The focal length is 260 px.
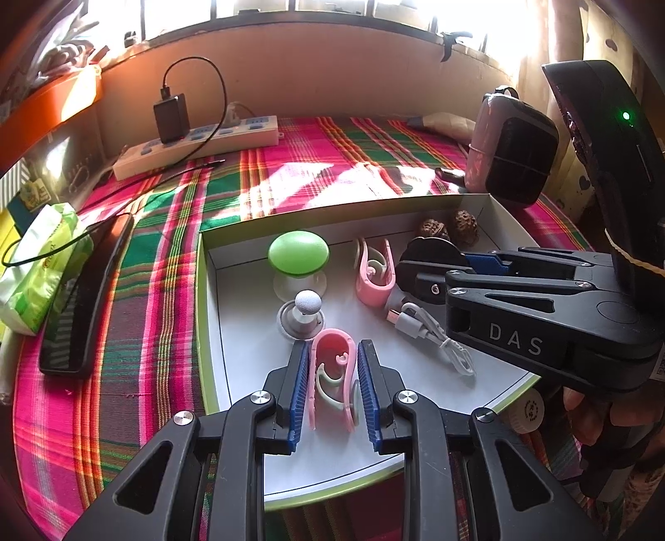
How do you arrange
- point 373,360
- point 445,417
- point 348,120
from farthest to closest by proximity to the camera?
1. point 348,120
2. point 373,360
3. point 445,417

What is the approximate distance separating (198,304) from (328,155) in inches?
10.05

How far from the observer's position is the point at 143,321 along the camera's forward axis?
0.448 feet

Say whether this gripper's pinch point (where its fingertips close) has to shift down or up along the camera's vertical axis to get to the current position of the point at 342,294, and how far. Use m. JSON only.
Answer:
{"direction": "up", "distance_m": 0.028}

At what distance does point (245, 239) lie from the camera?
155 millimetres

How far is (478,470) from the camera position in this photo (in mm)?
47

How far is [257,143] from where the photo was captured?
11.40 inches

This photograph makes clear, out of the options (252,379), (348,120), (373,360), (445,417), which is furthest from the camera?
(348,120)

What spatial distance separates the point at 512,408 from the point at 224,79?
1.823ft

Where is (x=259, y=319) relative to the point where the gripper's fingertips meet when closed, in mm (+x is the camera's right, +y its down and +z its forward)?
(-42, -14, 13)

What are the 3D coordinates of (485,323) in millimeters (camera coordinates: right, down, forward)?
(47, 12, 69)

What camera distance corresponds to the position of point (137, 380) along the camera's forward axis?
112mm

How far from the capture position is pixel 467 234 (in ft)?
0.582

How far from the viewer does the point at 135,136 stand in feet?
1.047

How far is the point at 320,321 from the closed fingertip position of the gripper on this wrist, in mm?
16

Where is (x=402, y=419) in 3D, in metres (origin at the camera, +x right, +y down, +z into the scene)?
(0.022, 0.043, 0.071)

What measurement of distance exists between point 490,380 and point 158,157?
424 mm

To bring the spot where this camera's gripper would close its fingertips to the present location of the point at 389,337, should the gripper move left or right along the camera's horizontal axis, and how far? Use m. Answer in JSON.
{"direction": "right", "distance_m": 0.033}

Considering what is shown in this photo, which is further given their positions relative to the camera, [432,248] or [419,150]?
[419,150]

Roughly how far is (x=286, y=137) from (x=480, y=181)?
0.874 feet

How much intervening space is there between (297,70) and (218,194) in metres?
0.314

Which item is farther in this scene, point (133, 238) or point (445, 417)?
point (133, 238)

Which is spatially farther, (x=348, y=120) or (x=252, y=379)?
(x=348, y=120)

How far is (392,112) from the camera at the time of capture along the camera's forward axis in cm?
42.7

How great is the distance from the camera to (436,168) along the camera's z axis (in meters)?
0.288

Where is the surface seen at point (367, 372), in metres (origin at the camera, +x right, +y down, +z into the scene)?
(0.013, 0.034, 0.093)

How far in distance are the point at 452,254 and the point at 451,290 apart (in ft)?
0.225
